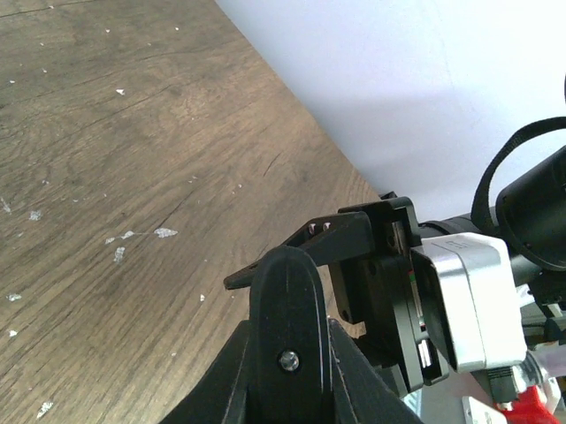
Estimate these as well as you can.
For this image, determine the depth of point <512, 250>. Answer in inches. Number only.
7.6
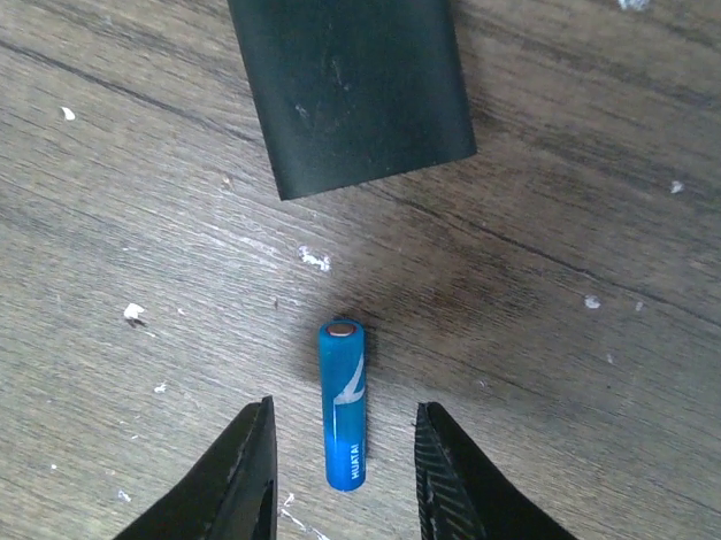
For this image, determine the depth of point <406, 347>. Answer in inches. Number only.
4.2
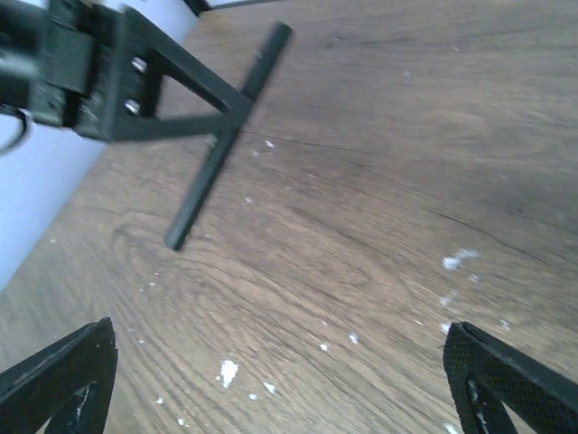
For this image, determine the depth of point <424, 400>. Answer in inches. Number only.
8.2
